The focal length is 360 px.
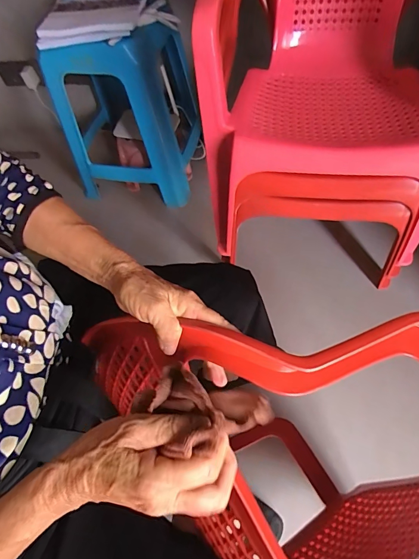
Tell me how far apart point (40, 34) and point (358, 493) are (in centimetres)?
109.5

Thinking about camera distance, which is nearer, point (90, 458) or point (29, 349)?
point (90, 458)

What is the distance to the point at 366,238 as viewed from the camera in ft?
3.19

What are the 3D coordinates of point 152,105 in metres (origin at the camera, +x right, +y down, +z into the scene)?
(-0.148, -0.454, 0.921)

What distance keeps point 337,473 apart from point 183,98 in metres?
1.12

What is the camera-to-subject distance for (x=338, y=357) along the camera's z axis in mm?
329

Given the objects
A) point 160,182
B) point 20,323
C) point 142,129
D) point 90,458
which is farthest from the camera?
point 160,182

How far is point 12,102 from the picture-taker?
1.35 meters

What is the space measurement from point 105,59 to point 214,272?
0.63m

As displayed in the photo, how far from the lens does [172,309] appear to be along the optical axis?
33.5 centimetres

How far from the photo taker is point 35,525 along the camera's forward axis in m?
0.26

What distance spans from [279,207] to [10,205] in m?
0.50

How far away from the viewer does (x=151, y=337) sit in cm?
38.2

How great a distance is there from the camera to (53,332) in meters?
0.35

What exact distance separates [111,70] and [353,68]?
0.55 meters

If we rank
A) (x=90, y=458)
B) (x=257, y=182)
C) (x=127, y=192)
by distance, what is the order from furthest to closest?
(x=127, y=192)
(x=257, y=182)
(x=90, y=458)

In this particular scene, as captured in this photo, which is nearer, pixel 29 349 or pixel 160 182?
pixel 29 349

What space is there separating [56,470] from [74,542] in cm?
15.7

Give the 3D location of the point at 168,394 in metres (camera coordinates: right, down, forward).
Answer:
(-0.032, 0.090, 0.287)

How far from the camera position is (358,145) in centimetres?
56.9

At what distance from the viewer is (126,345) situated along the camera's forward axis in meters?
0.40

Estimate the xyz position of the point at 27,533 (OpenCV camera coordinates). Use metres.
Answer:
(-0.125, 0.175, 0.261)

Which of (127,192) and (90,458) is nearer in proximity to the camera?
(90,458)
